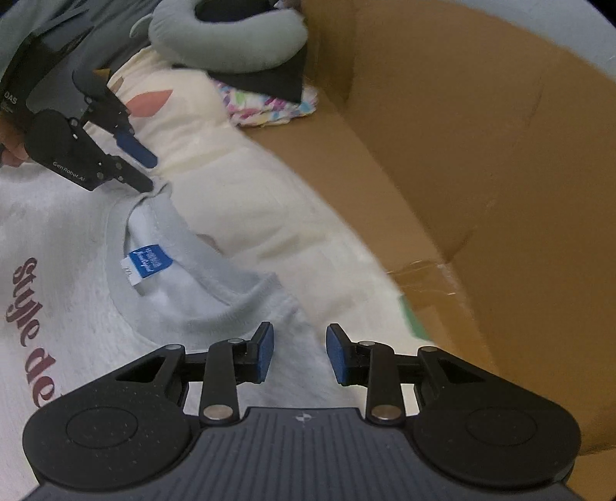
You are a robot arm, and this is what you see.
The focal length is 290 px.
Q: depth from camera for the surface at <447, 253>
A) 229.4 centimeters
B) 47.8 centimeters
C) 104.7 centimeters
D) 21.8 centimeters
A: D
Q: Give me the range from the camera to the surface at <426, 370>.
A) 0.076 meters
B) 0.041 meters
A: A
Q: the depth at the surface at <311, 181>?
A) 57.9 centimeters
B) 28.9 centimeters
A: B
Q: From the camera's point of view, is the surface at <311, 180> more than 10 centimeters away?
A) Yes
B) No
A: A
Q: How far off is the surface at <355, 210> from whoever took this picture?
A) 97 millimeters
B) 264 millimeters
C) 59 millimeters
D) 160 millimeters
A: B
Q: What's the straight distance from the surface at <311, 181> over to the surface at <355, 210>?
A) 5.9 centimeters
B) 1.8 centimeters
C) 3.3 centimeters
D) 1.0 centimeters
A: A
